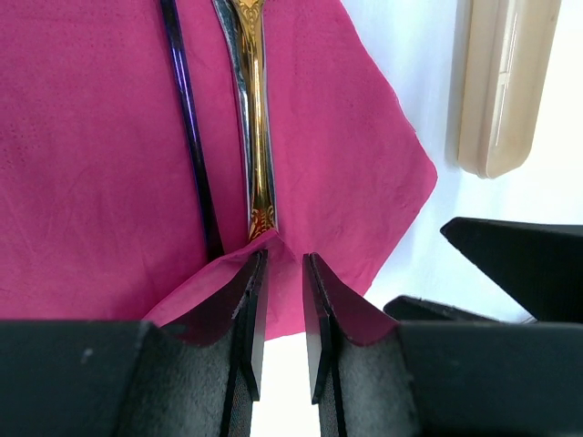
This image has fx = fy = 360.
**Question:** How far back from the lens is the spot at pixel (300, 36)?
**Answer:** 5.5 in.

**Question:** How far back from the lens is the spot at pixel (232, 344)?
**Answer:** 2.5 in.

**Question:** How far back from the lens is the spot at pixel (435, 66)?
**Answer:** 7.3 in.

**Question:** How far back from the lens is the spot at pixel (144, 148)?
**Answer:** 4.9 in.

